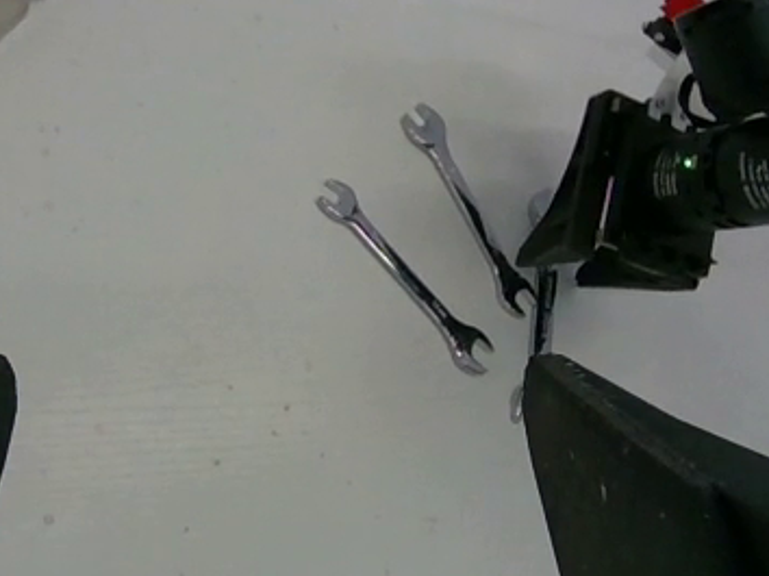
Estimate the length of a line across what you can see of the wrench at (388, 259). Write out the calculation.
Physical size ≈ 12.5 cm
Opposite edges: (333, 199), (472, 351)
Size in pixels = √((472 − 333)² + (351 − 199)²) = 206 px
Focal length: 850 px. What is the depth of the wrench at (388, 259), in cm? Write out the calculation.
Depth = focal length × physical size / size in pixels = 850 × 12.5 / 206 = 51.6 cm
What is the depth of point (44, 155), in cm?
43.8
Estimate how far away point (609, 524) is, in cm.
10.8
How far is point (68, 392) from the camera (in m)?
0.40
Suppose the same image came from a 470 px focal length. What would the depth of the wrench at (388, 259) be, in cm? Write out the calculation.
Depth = focal length × physical size / size in pixels = 470 × 12.5 / 206 = 28.5 cm
